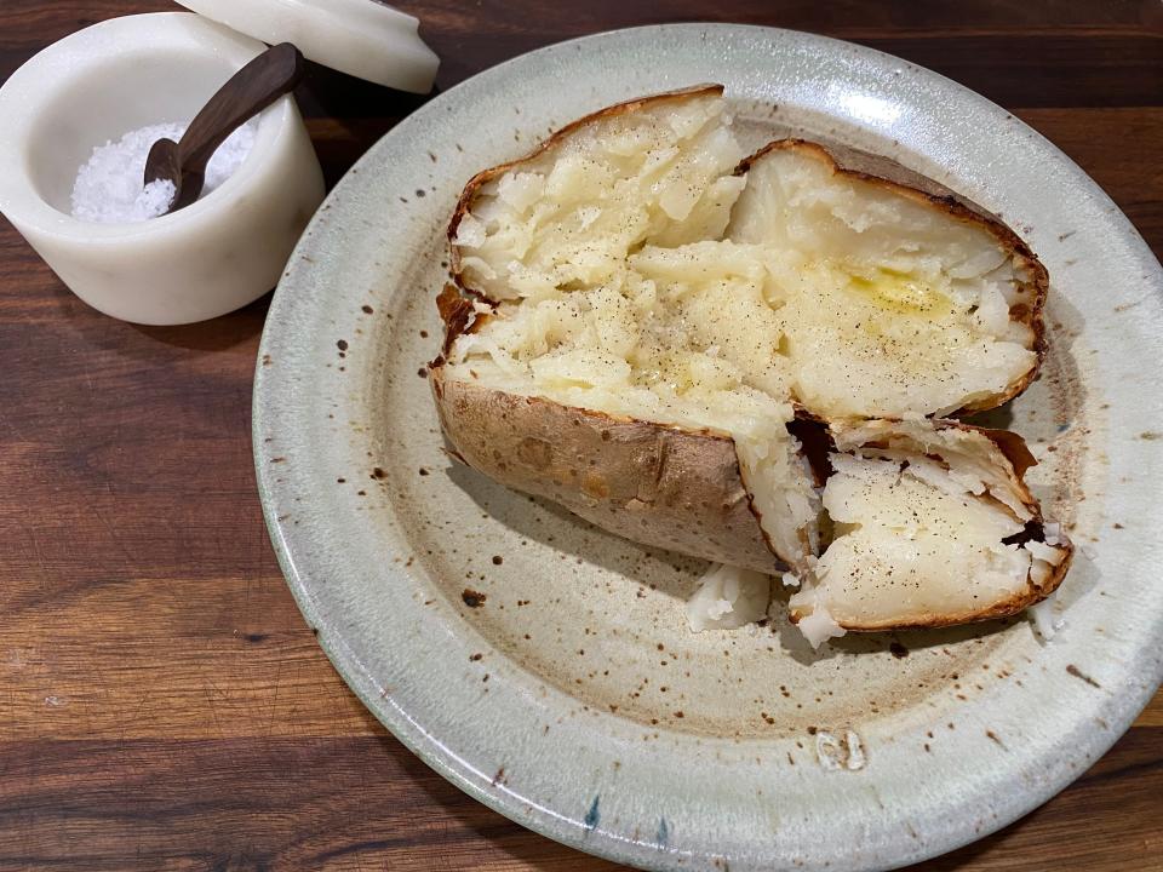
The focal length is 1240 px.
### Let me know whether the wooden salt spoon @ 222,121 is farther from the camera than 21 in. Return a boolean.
false

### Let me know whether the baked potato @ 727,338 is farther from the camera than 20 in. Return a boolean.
false

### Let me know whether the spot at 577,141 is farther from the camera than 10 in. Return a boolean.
true

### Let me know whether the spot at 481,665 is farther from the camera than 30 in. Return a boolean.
false

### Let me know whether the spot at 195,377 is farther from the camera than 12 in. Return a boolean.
true

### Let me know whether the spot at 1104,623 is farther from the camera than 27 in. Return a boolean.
false

